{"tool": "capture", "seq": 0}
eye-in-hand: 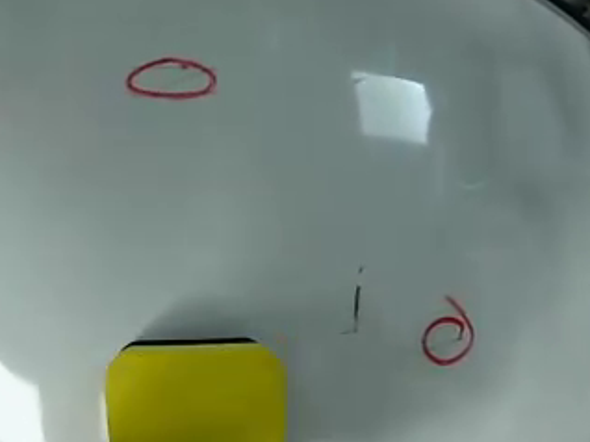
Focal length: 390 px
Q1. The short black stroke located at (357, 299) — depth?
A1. 14.3 cm.

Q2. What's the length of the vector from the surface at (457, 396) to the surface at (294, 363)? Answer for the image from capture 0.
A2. 8.1 cm.

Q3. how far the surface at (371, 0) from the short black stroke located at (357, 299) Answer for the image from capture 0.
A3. 14.8 cm.

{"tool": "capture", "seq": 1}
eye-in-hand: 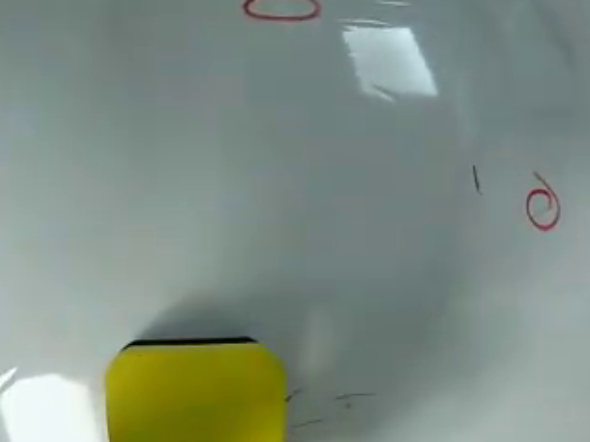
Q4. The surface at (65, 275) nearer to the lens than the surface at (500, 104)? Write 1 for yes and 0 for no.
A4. 1

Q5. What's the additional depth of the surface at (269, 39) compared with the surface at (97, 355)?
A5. 3.5 cm.

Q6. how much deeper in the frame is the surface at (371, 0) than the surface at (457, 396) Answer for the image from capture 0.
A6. 2.7 cm.

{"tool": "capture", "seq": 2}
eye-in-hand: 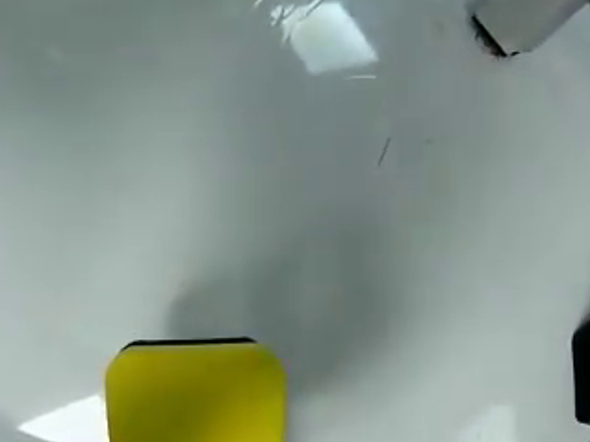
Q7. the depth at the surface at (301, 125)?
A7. 19.1 cm.

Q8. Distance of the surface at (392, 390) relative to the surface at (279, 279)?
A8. 7.9 cm.

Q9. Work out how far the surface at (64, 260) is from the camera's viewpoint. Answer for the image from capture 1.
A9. 11.7 cm.

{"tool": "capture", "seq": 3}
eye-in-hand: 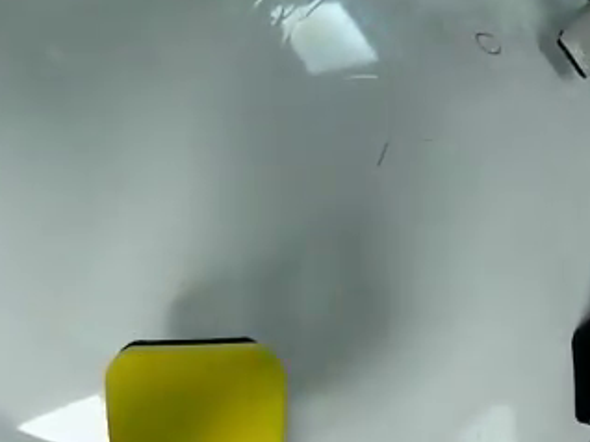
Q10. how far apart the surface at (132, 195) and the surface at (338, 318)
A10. 10.7 cm.

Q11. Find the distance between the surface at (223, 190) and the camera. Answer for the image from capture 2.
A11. 17.3 cm.

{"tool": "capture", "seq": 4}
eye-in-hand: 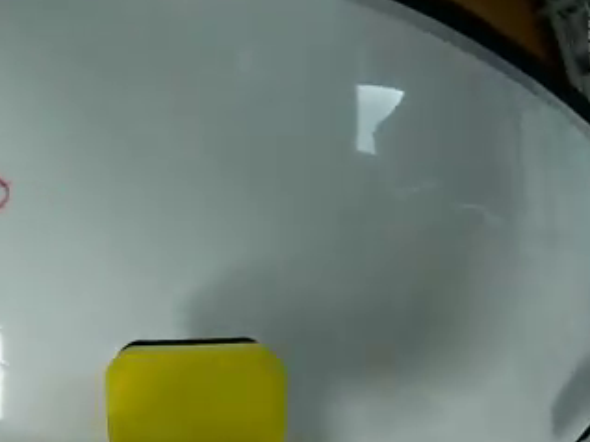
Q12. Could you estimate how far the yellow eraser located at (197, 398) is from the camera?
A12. 8.4 cm.

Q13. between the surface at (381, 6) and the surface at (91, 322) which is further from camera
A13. The surface at (381, 6).

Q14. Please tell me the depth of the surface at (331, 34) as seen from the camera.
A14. 19.8 cm.

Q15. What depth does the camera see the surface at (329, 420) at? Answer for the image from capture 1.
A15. 12.9 cm.

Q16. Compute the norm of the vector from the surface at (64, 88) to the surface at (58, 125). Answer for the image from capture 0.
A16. 1.7 cm.

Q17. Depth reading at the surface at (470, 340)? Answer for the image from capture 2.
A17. 19.3 cm.

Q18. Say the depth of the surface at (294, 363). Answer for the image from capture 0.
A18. 13.2 cm.

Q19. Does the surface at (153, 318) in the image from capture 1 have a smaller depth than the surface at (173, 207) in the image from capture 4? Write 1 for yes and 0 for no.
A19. 1

